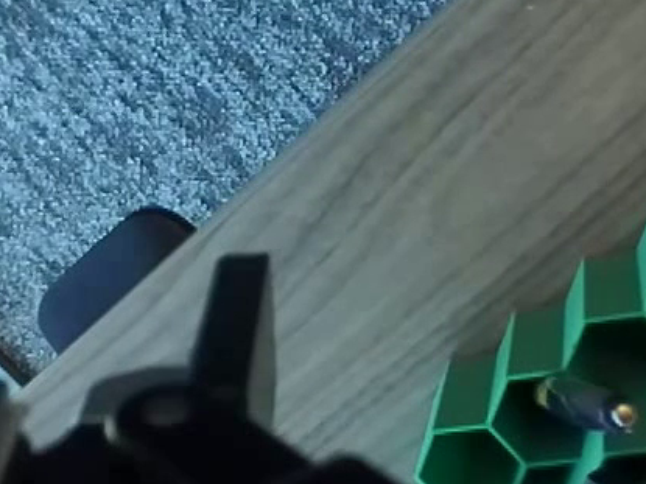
Q1. How far away does the spot at pixel (498,165) sit from the point where this was shot? Tell me briefly.
A1. About 12.3 inches from the camera.

Q2. How far away does the spot at pixel (195,42) sit from the point where this was shot? Tell me briefly.
A2. It's about 43.0 inches away.

Q3. Q: distance between the spot at pixel (498,165) and the spot at pixel (72,50)? Tell me briefly.
A3. My estimate is 34.6 inches.

Q4. Is the spot at pixel (469,355) less than 6 inches away from where the picture was taken?
A4. Nope

Q5. Who's closer to the camera, the spot at pixel (533,399) or the spot at pixel (371,36)? Tell me briefly.
A5. Looks like the spot at pixel (533,399).

Q6. From this vantage point, how far off is the spot at pixel (72,50)? Tell me briefly.
A6. 44.3 inches, roughly.

